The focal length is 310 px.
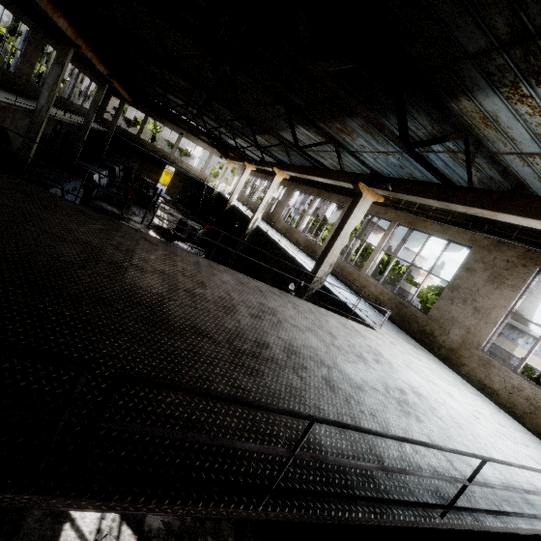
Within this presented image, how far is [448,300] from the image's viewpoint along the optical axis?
9812mm

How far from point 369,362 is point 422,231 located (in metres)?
8.11

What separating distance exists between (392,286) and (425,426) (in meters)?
38.6

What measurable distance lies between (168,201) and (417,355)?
3483cm

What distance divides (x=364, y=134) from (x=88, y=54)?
53.2 feet

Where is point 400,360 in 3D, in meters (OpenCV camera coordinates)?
(2.91, 2.01, 6.91)

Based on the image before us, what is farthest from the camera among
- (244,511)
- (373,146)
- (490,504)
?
(373,146)

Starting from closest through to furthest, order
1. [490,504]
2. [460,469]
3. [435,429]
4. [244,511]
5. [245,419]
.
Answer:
[244,511] < [245,419] < [490,504] < [460,469] < [435,429]

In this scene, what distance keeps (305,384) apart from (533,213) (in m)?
5.54

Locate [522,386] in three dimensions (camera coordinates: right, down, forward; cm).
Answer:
(606, 279, 741)

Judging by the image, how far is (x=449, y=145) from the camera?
28.2ft

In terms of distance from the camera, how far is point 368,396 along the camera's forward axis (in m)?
4.24

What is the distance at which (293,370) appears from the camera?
3.81 m

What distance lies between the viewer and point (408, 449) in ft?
11.4

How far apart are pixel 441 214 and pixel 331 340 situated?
27.0ft

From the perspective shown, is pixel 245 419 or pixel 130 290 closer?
pixel 245 419

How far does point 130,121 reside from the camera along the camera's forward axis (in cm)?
3807

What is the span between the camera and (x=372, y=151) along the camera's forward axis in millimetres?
12498

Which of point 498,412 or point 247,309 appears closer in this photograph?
point 247,309

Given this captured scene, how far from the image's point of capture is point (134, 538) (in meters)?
5.11

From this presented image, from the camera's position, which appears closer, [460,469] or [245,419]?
[245,419]

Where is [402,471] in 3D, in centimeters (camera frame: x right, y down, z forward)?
(96, 146, 227)

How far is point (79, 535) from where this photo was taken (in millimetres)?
4801
